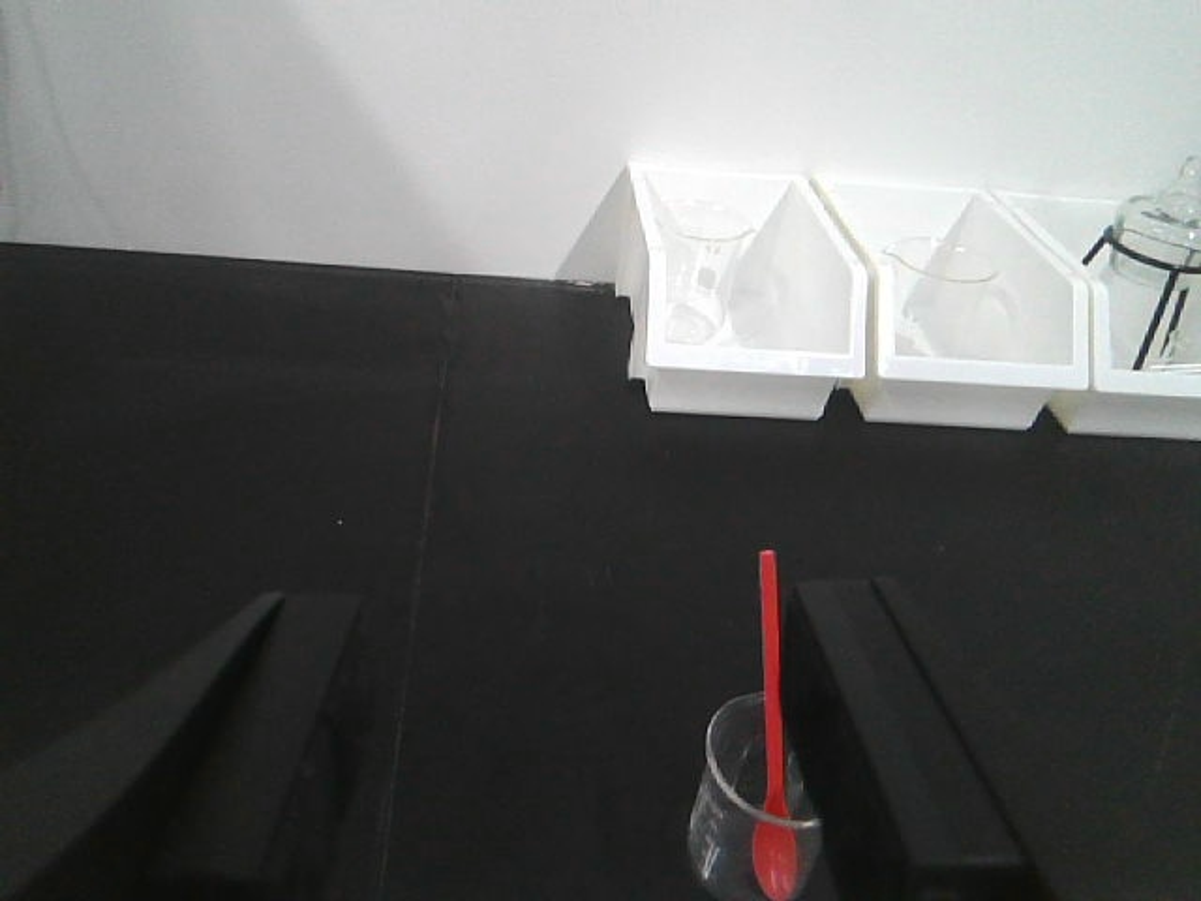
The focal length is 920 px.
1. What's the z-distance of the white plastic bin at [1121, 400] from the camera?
67.6 cm
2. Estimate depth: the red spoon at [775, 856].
34.9 cm
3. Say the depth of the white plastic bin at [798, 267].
72.4 cm
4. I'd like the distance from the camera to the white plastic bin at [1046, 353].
66.9 cm
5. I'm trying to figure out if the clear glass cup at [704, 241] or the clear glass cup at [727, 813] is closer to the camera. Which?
the clear glass cup at [727, 813]
